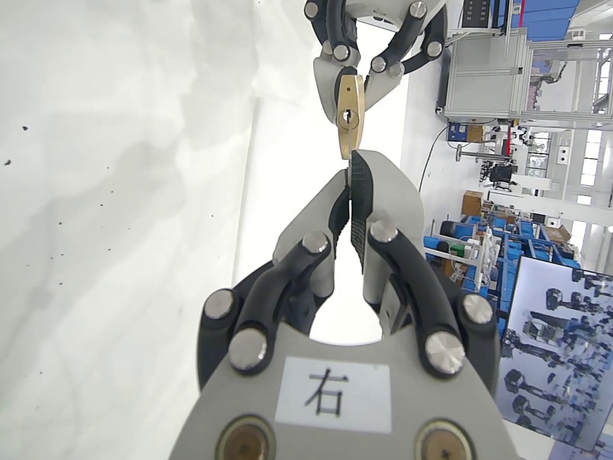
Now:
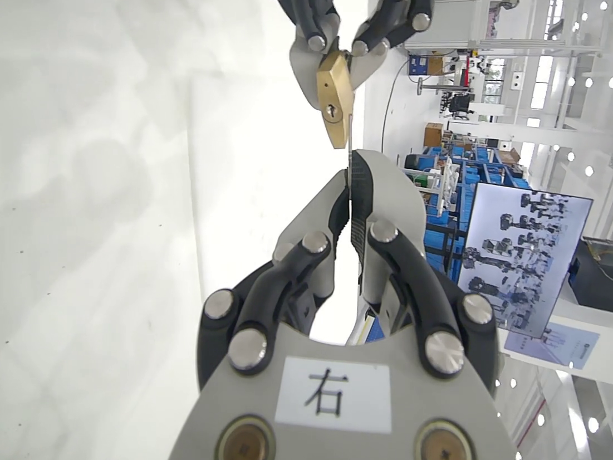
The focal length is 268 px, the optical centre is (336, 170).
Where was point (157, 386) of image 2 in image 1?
[167, 381]
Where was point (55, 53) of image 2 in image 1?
[164, 58]
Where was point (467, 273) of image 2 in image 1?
[504, 364]
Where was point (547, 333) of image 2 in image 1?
[599, 447]
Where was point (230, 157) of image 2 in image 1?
[276, 170]
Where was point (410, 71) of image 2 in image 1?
[449, 137]
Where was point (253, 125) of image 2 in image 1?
[299, 147]
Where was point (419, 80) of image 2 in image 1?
[458, 146]
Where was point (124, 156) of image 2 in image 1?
[195, 148]
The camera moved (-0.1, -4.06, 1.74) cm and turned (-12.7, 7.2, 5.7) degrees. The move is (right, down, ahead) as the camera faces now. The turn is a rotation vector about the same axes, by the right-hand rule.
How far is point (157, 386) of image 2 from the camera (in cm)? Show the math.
In image 1: (167, 381)
Lens distortion: too large to triangulate
Estimated depth ≈ 21.7 cm
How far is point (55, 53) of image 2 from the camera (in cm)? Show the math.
In image 1: (164, 58)
Lens distortion: too large to triangulate
Estimated depth ≈ 13.2 cm
